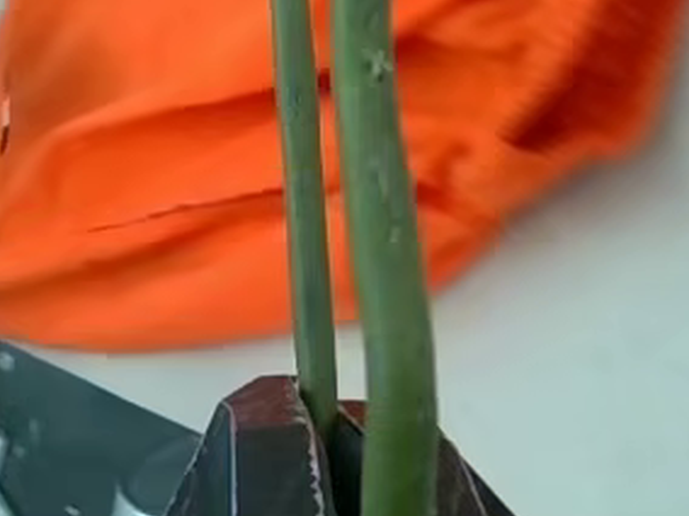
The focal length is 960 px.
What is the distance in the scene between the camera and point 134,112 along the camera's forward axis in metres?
0.31

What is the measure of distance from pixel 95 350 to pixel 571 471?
0.19 metres

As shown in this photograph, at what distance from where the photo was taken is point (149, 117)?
304 millimetres

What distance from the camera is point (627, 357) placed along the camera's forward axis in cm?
20.1

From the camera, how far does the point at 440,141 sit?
0.21 m

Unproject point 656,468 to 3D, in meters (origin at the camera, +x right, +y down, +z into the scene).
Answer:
(0.062, 0.042, 0.194)

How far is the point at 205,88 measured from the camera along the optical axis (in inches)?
11.37

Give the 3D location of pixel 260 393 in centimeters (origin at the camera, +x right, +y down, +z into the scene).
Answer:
(-0.7, 1.2, 8.2)

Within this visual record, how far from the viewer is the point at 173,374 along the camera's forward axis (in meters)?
0.31

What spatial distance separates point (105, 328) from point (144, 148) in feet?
0.21

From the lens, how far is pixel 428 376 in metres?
0.06

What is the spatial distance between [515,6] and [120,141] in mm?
157

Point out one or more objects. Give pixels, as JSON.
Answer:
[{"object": "green wire", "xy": [372, 265]}]

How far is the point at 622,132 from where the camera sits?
0.622 feet

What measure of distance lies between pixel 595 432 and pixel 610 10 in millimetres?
84
